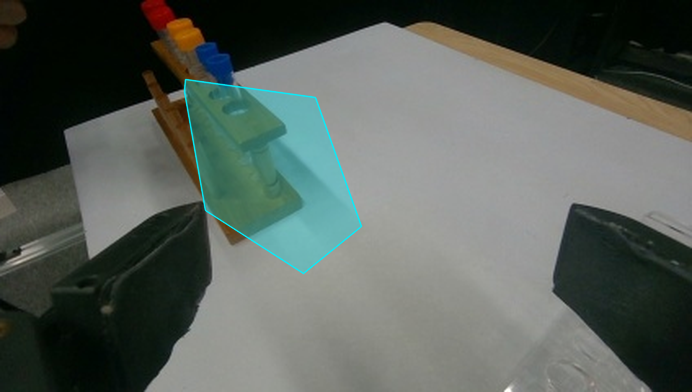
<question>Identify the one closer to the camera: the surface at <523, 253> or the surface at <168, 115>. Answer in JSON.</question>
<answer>{"estimate": "surface at <523, 253>"}</answer>
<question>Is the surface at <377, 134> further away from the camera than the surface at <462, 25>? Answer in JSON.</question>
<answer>{"estimate": false}</answer>
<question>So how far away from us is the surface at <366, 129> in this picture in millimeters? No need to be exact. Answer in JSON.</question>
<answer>{"estimate_mm": 386}</answer>
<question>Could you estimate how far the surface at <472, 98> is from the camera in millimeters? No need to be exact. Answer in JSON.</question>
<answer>{"estimate_mm": 416}</answer>
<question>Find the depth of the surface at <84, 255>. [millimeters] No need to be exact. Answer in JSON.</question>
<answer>{"estimate_mm": 1078}</answer>
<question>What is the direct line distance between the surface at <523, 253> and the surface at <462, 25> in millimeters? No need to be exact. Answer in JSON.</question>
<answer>{"estimate_mm": 1432}</answer>
